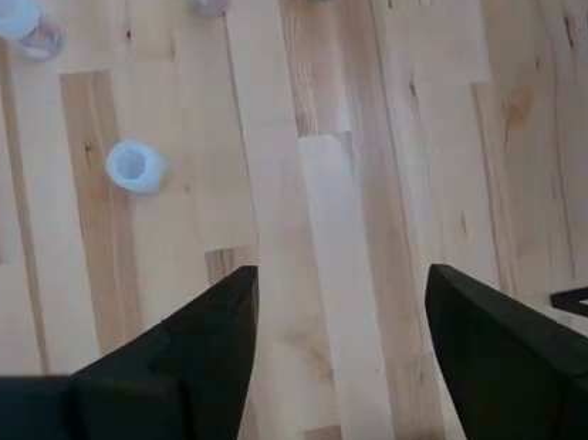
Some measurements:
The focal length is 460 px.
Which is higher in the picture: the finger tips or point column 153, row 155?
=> point column 153, row 155
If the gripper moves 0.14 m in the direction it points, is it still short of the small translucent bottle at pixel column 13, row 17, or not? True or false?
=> true
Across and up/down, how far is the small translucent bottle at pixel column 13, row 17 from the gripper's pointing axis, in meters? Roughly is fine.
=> left 0.20 m and up 0.07 m
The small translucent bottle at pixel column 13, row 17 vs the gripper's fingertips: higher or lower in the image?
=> higher
